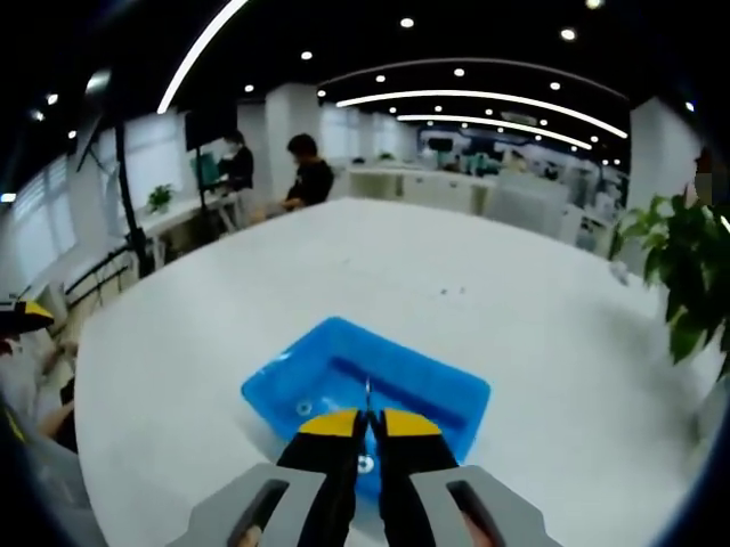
The camera sees the point at (x=282, y=402) at a depth of 20.0 centimetres.
The washer near (x=302, y=407) lies at roughly 20.8 centimetres from the camera.
The point at (x=483, y=431) is farther from the camera than the point at (x=408, y=419) by 9.0 centimetres.
Looking at the point at (x=171, y=351) and the point at (x=350, y=129), the one further back is the point at (x=350, y=129).
In this image, the depth of the point at (x=387, y=390) is roughly 22.2 centimetres.
